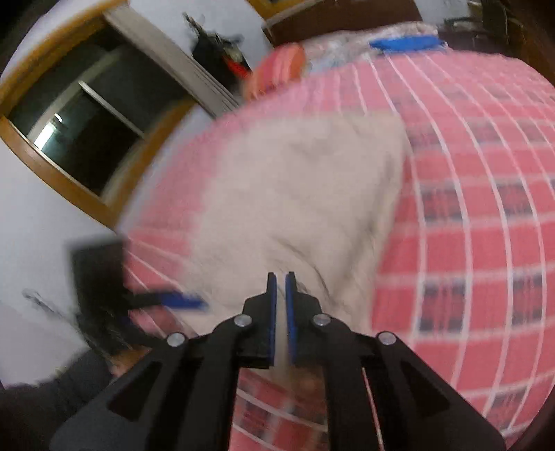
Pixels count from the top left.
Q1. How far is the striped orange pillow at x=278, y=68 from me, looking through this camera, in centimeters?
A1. 127.2 centimeters

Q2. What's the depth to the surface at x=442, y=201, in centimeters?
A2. 18.3 centimeters

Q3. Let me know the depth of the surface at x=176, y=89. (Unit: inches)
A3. 72.0 inches

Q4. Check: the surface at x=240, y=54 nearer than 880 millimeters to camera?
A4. no

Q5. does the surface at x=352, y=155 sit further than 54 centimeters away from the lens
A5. no

